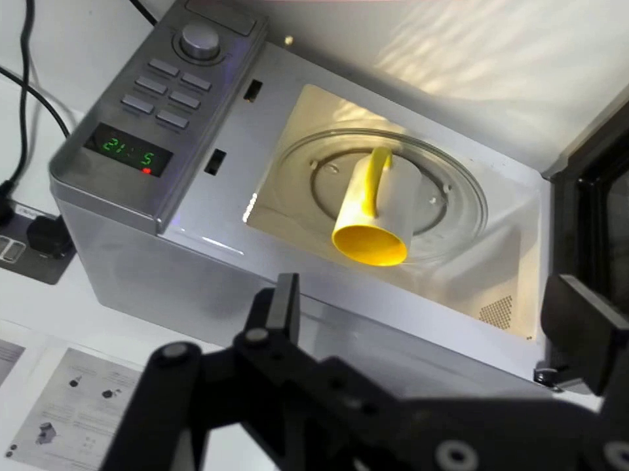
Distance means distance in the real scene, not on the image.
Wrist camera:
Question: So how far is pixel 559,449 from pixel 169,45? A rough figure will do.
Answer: around 15 inches

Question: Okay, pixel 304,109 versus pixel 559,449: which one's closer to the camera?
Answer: pixel 559,449

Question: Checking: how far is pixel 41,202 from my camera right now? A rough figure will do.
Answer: around 23 inches

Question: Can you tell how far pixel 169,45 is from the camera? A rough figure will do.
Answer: around 15 inches

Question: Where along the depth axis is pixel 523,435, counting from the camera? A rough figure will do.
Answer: around 3 inches

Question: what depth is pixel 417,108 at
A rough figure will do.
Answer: around 19 inches

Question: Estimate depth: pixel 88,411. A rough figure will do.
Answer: around 20 inches

